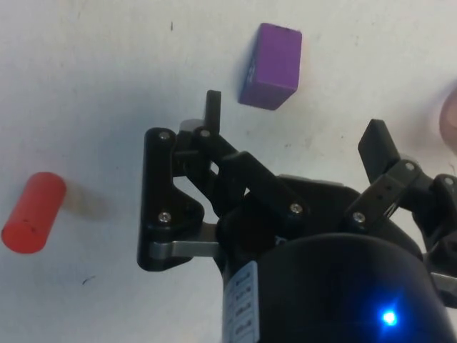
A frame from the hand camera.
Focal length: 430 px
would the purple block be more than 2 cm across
yes
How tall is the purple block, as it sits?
roughly 3.0 cm
